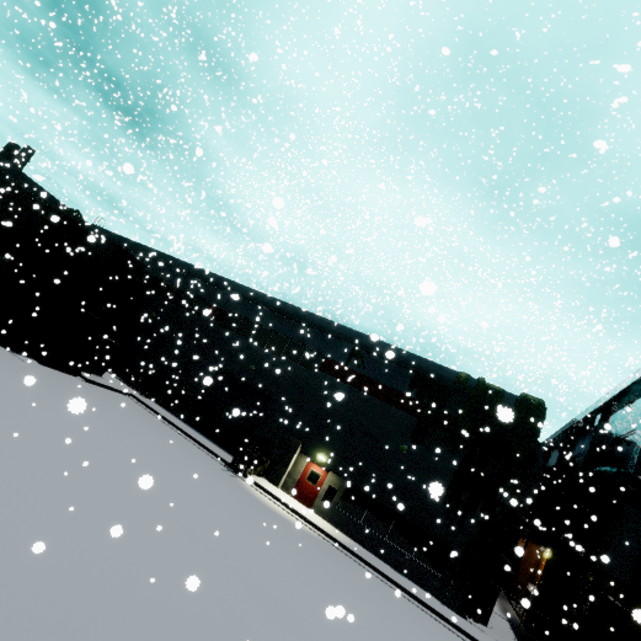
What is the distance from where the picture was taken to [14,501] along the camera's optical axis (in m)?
7.85

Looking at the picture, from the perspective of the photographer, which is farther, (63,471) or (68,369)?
(68,369)

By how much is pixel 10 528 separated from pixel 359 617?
10442 millimetres

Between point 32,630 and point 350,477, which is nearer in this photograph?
point 32,630

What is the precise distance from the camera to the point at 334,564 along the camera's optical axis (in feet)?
53.5

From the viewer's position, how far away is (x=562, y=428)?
38.1 metres

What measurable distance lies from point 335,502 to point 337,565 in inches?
236

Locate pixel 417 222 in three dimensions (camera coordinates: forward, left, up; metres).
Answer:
(2.64, -0.63, 0.65)

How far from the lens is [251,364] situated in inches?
1089

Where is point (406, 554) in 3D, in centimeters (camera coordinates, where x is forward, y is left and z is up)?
(2052, -434, -1204)

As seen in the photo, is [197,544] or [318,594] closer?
[197,544]

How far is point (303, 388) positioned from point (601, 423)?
21.4m

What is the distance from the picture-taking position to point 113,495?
424 inches

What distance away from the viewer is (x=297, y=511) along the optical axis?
67.2 ft

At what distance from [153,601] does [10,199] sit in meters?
28.9

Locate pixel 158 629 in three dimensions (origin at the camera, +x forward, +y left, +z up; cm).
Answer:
(677, 287, -542)

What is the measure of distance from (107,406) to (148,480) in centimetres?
1848

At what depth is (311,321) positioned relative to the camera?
27.4 m

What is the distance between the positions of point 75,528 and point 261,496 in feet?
43.6

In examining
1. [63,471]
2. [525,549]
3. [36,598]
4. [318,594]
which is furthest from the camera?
[525,549]

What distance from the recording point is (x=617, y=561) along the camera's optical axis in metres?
18.1

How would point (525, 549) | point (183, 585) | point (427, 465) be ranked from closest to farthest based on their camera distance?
1. point (183, 585)
2. point (427, 465)
3. point (525, 549)

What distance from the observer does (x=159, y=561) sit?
886 centimetres
